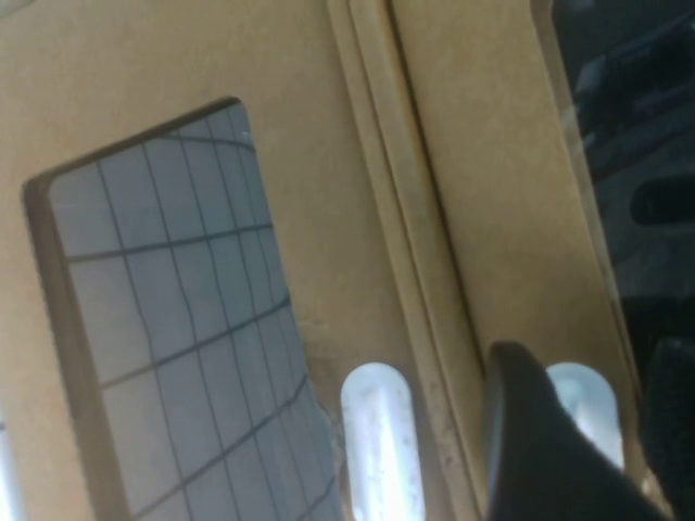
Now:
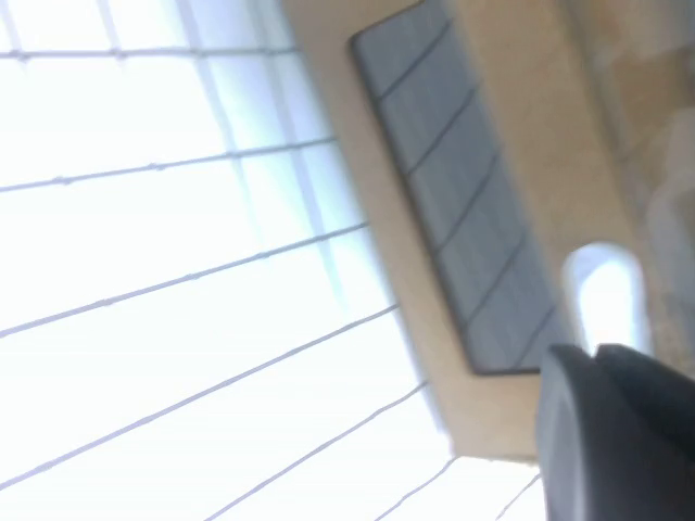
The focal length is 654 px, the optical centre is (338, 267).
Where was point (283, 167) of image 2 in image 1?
out of view
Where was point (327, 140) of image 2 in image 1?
out of view
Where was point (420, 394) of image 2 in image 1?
out of view
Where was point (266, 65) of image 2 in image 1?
out of view
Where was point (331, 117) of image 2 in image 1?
out of view
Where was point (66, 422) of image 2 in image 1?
out of view
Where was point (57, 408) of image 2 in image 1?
out of view
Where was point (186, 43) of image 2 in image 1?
out of view
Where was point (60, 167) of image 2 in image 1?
out of view
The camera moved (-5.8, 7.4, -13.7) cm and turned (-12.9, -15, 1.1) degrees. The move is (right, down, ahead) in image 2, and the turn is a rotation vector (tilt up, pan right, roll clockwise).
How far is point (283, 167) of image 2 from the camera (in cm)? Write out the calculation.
In image 1: out of view, so can't triangulate
Depth by eye ≈ 32.5 cm
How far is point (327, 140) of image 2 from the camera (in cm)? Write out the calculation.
In image 1: out of view, so can't triangulate
Depth by eye ≈ 34.9 cm
